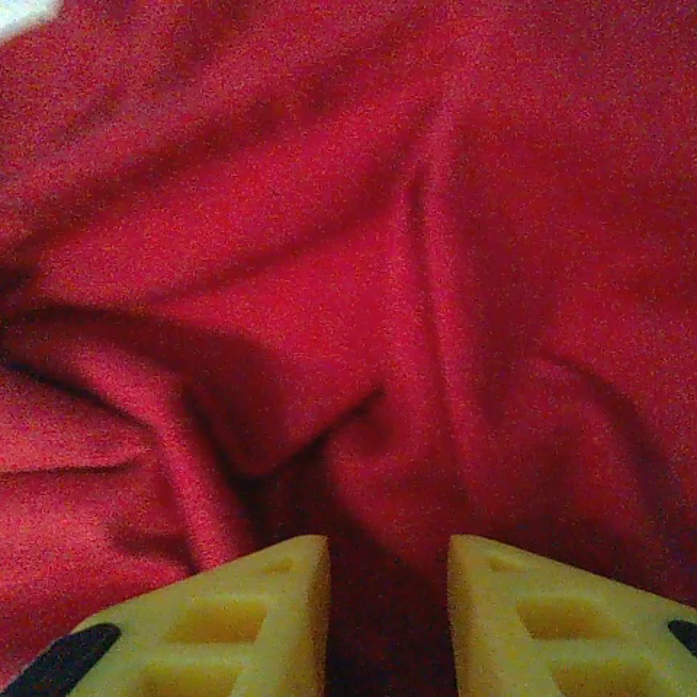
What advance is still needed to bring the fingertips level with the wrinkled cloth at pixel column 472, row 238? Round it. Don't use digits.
three centimetres
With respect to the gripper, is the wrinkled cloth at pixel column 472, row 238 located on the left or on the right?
right
